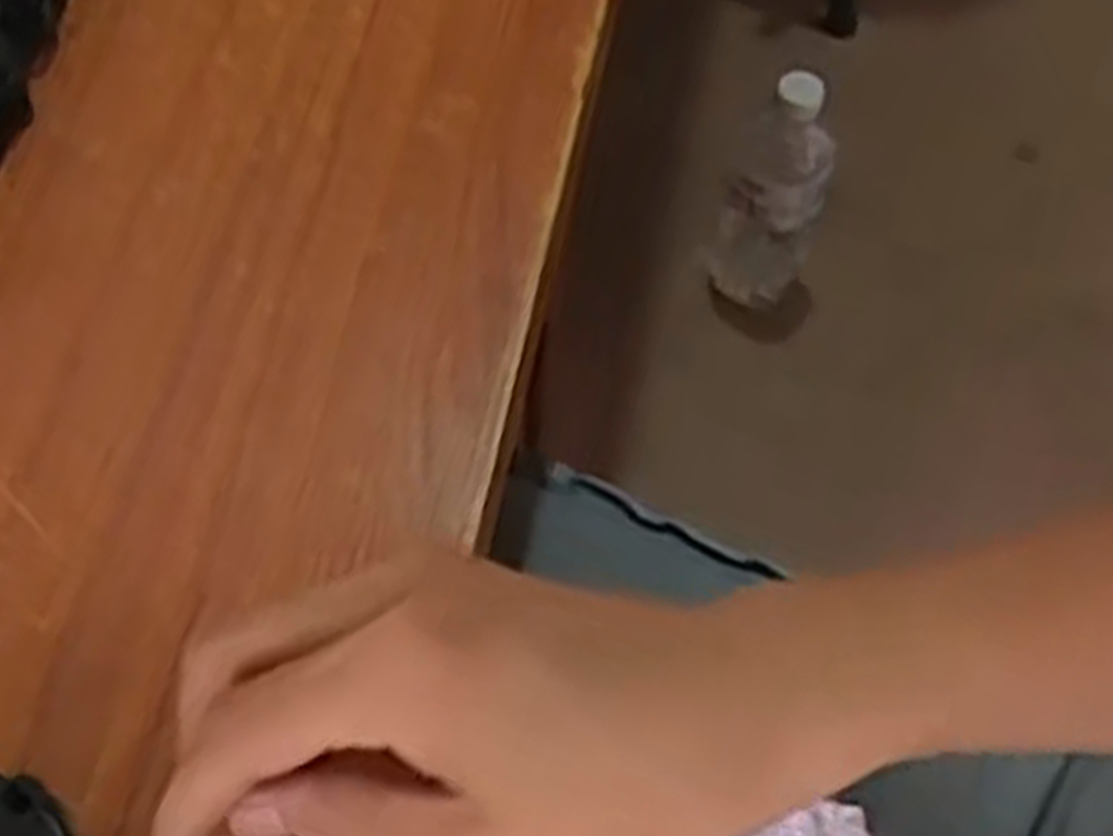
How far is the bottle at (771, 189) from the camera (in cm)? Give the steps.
Edges: (818, 75), (739, 305)
Actual size: about 17.4 cm
Size in the image = sqrt((818 - 739)^2 + (305 - 75)^2) = 243 px
Focal length: about 1470 px
Distance = focal length * actual size / size in the image = 1470 * 17.4 / 243 = 105.3 cm
